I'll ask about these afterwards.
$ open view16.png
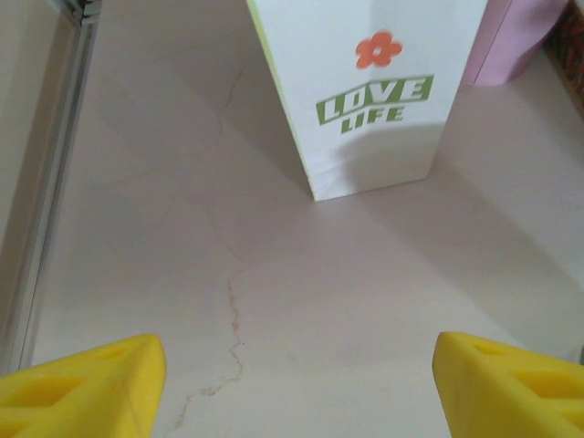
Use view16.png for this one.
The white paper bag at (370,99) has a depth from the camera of 23.4 cm.
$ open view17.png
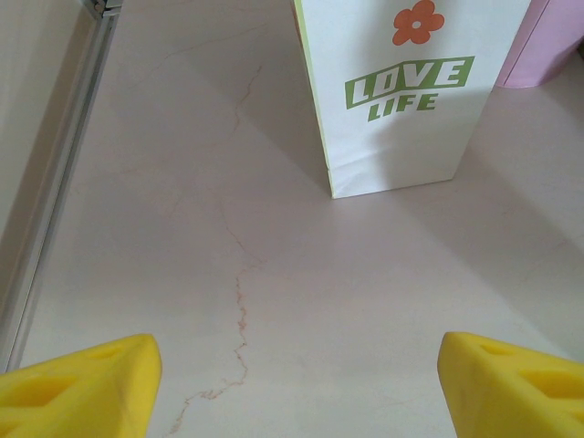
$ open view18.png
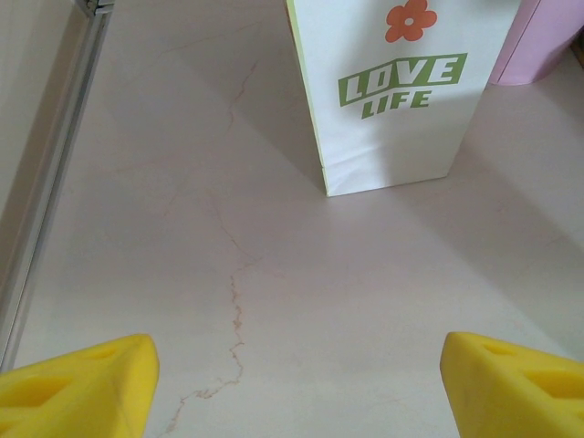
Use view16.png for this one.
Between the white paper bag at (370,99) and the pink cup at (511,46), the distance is 18.4 cm.
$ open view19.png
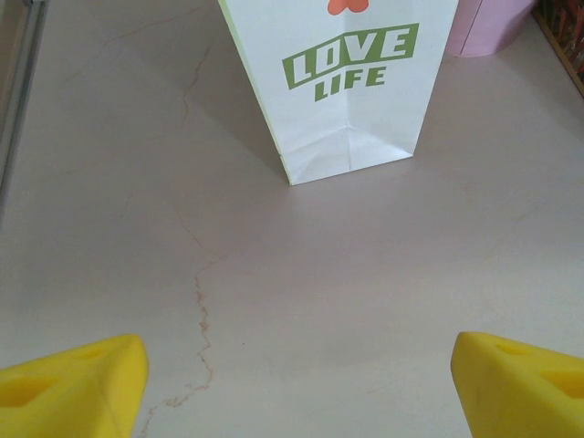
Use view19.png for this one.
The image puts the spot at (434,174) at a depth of 29.9 cm.
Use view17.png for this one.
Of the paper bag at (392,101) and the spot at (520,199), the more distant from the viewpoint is the spot at (520,199).
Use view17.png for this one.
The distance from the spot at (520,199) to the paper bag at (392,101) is 15.9 cm.
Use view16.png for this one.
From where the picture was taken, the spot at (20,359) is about 34.4 cm away.
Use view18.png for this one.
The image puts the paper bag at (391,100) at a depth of 23.2 cm.
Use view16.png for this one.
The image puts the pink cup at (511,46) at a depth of 31.7 cm.
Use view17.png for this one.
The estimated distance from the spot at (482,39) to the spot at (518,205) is 16.8 cm.
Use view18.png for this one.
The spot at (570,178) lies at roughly 30.2 cm from the camera.
